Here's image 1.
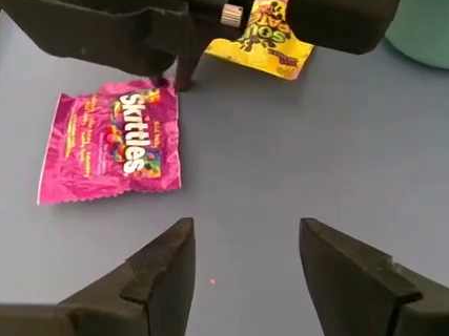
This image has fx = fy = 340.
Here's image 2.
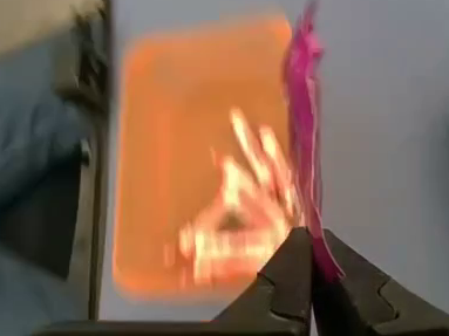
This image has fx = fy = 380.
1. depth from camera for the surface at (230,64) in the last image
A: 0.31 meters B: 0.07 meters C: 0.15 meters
A: 0.31 meters
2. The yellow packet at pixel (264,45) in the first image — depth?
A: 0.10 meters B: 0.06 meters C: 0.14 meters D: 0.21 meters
D: 0.21 meters
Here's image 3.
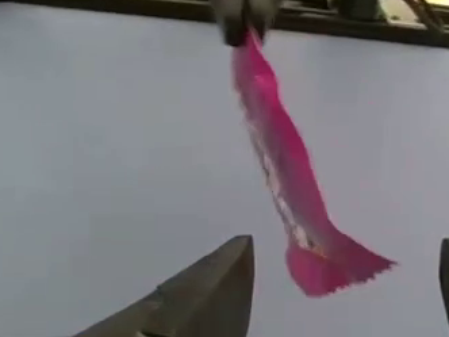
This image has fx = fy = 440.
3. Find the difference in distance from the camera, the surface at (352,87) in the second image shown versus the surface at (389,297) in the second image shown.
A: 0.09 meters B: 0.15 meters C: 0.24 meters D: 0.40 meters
C: 0.24 meters
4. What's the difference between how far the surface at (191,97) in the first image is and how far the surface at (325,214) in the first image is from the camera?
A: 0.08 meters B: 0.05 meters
B: 0.05 meters
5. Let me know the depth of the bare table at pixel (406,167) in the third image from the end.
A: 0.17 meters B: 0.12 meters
A: 0.17 meters
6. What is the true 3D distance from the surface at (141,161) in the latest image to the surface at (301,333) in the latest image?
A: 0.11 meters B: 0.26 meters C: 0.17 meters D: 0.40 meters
C: 0.17 meters
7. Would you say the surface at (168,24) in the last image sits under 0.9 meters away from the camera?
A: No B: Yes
B: Yes
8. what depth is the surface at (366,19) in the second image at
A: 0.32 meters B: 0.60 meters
A: 0.32 meters
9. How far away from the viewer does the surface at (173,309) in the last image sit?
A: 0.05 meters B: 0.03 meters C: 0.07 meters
C: 0.07 meters
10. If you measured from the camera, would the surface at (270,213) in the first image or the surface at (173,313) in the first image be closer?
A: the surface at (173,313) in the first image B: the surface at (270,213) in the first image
A: the surface at (173,313) in the first image
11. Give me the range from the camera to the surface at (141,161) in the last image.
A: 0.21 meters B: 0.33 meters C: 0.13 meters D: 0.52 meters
B: 0.33 meters
